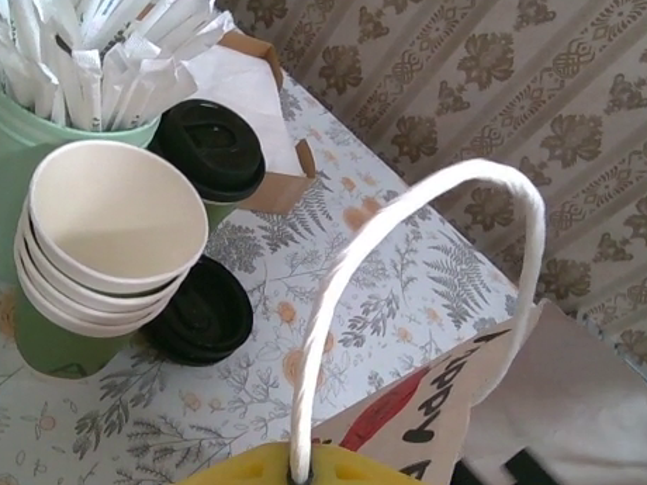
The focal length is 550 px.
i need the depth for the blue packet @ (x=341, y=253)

I can't spot any blue packet.

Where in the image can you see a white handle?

(x=395, y=215)

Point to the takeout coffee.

(x=207, y=148)

